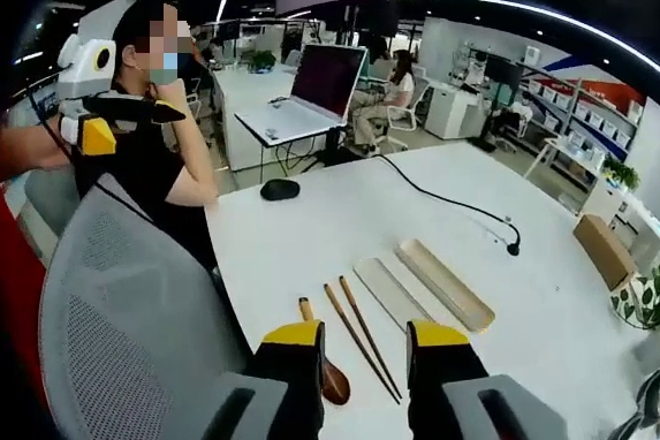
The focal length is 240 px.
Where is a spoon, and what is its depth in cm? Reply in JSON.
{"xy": [331, 380], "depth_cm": 27.3}
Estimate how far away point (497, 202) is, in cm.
71.9
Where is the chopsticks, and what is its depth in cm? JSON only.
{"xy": [358, 317], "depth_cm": 36.5}
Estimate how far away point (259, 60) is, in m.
2.491
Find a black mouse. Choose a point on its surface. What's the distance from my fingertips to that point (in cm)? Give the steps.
Where the fingertips would meet: pixel (380, 314), depth ≈ 12.8 cm
Black mouse: pixel (279, 189), depth ≈ 57.2 cm
Ahead = object depth - fingertip depth = 57.2 - 12.8 = 44.4 cm
Right of the fingertips ≈ -20.8 cm
Down from the fingertips ≈ -11.7 cm
Total distance = √(ahead² + right² + down²) = √(44.4² + (-20.8)² + (-11.7)²) = 50.4 cm
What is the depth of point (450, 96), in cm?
322.4
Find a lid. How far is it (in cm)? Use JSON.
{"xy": [385, 290], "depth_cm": 41.3}
